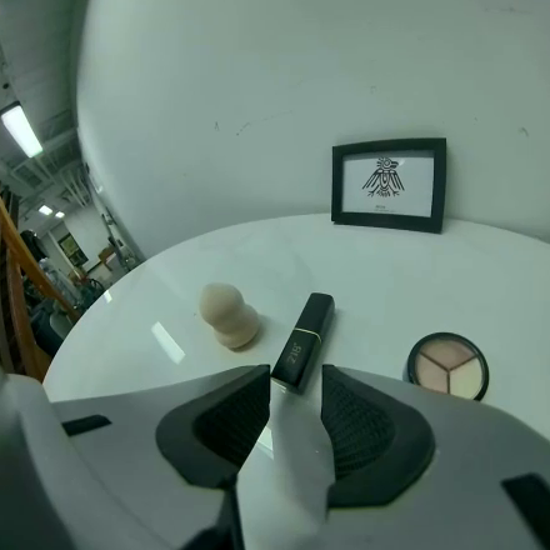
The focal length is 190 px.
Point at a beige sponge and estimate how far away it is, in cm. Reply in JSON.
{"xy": [228, 316], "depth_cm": 13.3}
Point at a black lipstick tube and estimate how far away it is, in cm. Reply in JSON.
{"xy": [305, 338], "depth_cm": 12.2}
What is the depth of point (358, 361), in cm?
11.9
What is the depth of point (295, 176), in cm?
31.9
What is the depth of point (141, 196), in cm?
88.6
